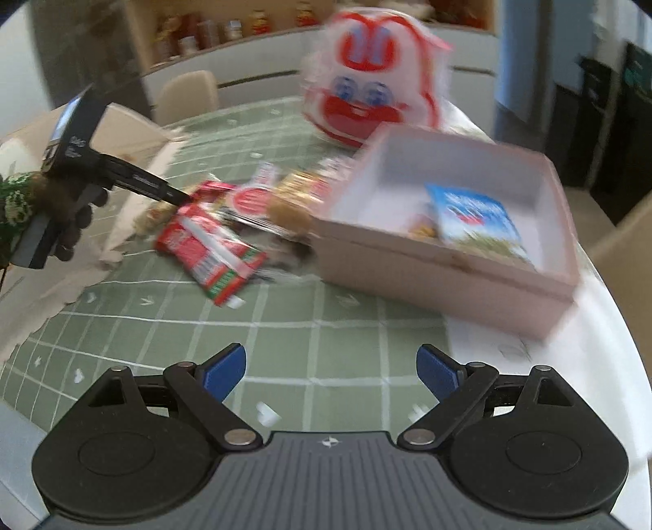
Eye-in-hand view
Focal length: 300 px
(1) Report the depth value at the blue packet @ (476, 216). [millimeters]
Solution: ~260 millimeters
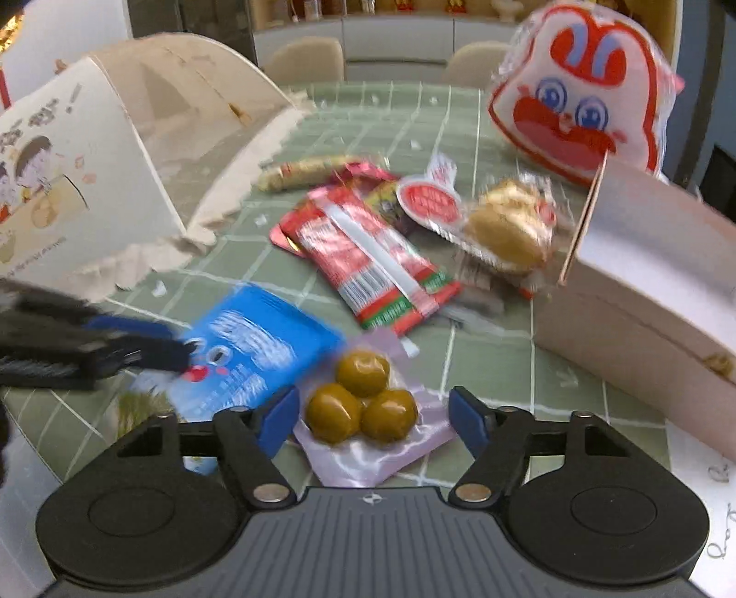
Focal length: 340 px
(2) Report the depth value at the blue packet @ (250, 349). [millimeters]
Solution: ~173 millimeters
